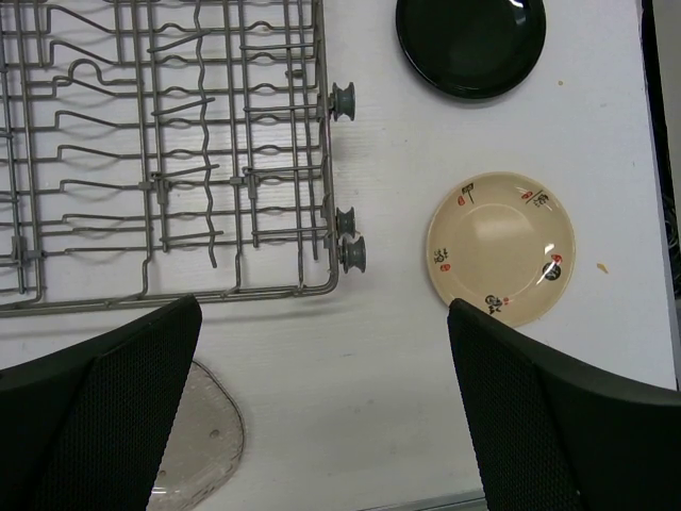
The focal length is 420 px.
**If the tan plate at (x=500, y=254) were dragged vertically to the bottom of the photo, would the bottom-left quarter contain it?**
no

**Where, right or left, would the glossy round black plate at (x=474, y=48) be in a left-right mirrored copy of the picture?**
left

